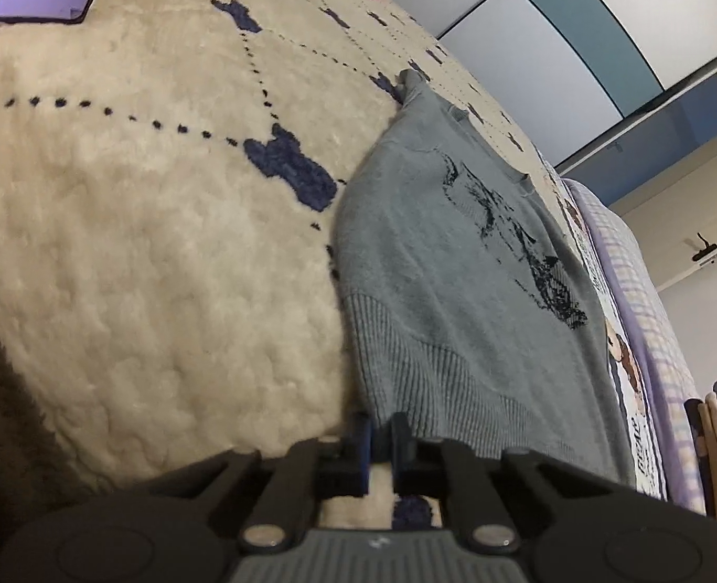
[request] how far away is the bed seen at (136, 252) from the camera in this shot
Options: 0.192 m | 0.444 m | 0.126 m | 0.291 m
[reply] 0.126 m
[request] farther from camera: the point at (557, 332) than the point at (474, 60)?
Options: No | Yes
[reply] No
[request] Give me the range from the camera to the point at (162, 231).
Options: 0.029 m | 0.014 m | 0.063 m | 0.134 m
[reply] 0.134 m
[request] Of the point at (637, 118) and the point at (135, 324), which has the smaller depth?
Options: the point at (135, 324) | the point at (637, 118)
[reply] the point at (135, 324)
